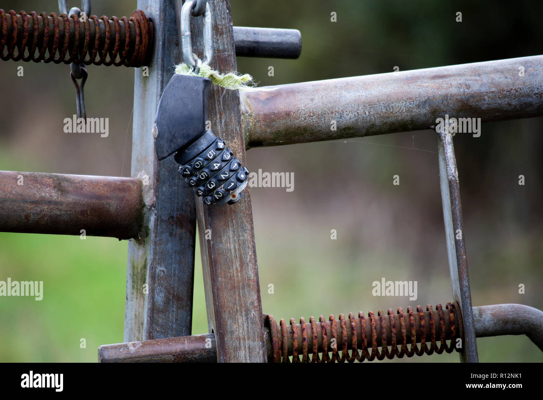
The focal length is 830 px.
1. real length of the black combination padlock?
about 7.0 cm
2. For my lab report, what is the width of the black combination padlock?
about 3.1 cm
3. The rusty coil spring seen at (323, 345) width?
about 2.8 cm
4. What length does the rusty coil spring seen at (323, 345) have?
about 10.9 cm
